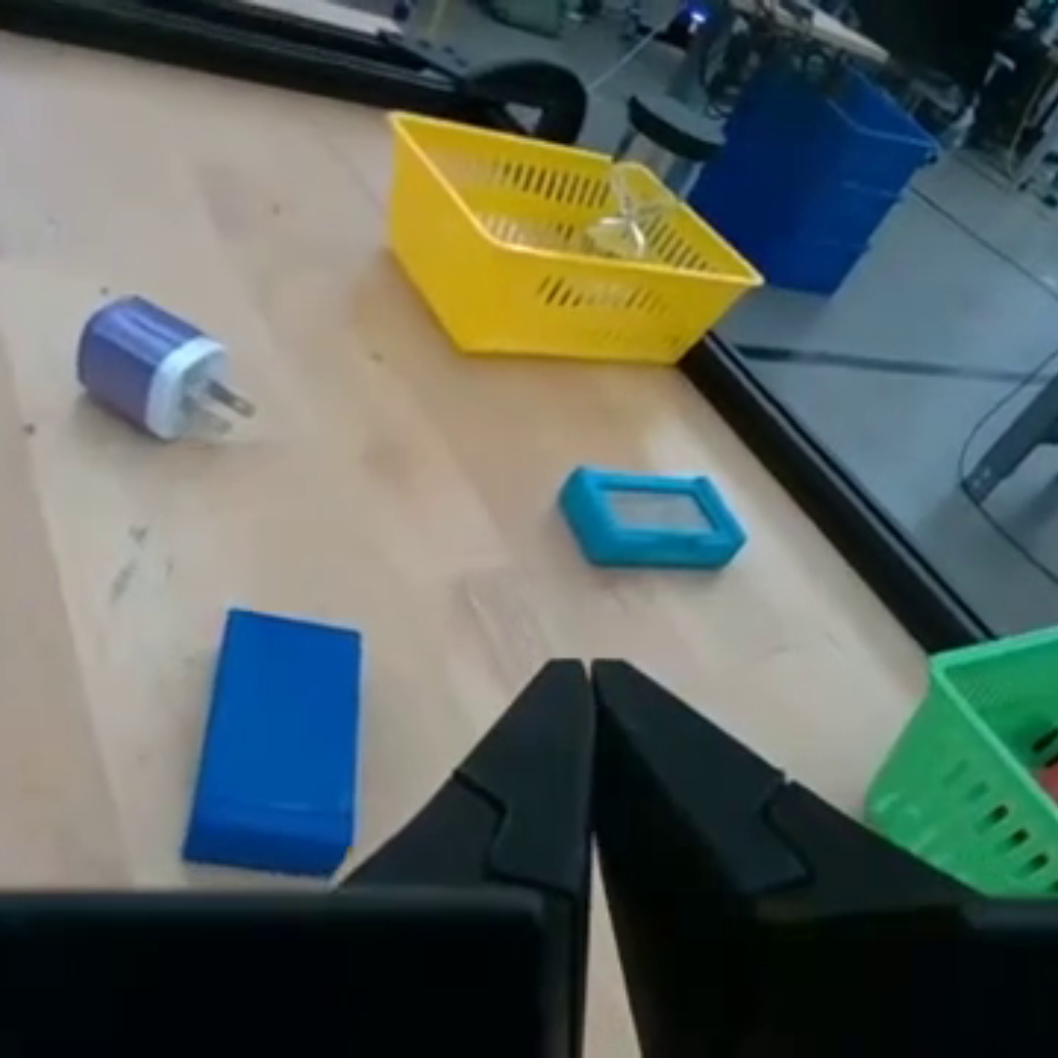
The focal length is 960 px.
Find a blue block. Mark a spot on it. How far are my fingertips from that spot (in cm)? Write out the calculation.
Where the fingertips would meet: pixel (587, 695), depth ~ 10.9 cm
Blue block: pixel (277, 742), depth ~ 21.6 cm
Forward = object depth - fingertip depth = 21.6 - 10.9 = 10.7 cm
Right of the fingertips ~ -6.0 cm
Down from the fingertips ~ 2.9 cm
Distance = sqrt(forward**2 + right**2 + down**2) = sqrt(10.7**2 + (-6.0)**2 + 2.9**2) = 12.6 cm
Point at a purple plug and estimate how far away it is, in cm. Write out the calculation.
Position in the image: (151, 368)
Edges: (83, 327), (231, 416)
Apparent size = sqrt((231 - 83)**2 + (416 - 327)**2) = 173 px
True size ~ 5.0 cm
Depth = focal length * true size / apparent size = 960 * 5.0 / 173 = 27.7 cm
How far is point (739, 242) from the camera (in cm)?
302.2
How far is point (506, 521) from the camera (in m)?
0.332
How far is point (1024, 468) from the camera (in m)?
2.679
